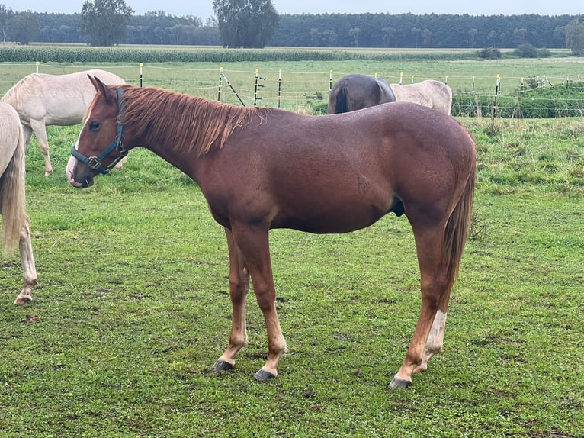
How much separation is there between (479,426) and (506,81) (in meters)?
35.6

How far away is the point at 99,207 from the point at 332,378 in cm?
602

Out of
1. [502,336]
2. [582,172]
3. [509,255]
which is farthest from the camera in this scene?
[582,172]

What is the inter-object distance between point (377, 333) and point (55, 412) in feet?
7.95

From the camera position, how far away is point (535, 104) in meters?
19.3

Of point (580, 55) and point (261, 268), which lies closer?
point (261, 268)

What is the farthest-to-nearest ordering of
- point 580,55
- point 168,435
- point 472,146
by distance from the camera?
point 580,55 → point 472,146 → point 168,435

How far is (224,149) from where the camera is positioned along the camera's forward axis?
12.7 ft

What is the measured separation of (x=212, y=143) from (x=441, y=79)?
112 feet

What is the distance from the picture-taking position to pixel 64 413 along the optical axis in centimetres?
342

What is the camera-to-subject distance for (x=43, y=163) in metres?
11.0

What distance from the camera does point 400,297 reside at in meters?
5.41

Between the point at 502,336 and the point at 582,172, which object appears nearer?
the point at 502,336

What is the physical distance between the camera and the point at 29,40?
79.8 meters

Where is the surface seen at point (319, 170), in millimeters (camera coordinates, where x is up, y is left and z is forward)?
(314, -180, 3793)

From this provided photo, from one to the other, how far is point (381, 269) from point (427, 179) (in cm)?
267

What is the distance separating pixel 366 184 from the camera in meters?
3.76

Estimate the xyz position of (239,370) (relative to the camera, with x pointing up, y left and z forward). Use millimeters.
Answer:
(-1052, 363, 4066)

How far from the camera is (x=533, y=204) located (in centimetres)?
909

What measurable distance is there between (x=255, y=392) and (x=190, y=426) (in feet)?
1.78

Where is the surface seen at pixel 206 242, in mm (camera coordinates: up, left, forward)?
(-291, 1064, 7324)

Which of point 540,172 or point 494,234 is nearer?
point 494,234

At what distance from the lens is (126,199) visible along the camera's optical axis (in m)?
9.48
